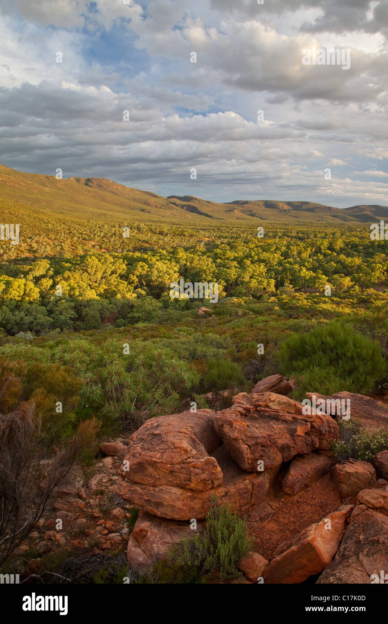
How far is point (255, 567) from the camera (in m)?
3.139
